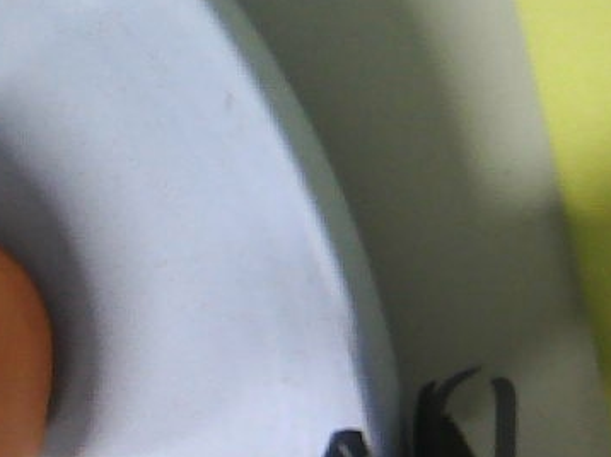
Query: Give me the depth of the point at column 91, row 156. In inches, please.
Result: About 6.2 in
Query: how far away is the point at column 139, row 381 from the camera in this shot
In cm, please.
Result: About 16.4 cm
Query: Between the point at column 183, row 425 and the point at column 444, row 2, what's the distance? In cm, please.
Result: About 9.0 cm
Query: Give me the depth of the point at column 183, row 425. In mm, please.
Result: About 159 mm
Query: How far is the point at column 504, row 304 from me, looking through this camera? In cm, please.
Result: About 12.2 cm
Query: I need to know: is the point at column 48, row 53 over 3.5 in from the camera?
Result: Yep
